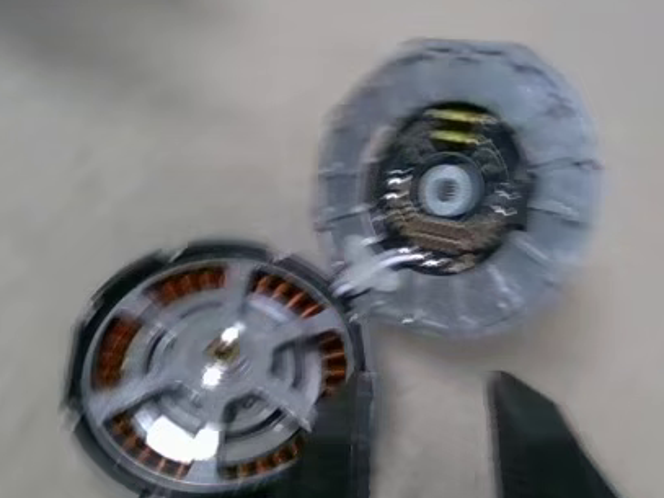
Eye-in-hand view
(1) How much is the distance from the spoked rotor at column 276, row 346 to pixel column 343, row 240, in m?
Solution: 0.033
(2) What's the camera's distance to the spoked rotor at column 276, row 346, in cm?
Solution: 16.3
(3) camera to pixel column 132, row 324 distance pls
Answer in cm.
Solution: 16.6
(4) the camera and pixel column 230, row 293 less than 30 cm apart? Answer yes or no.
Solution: yes
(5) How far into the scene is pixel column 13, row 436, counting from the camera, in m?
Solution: 0.155
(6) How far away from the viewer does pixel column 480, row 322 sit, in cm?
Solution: 15.9
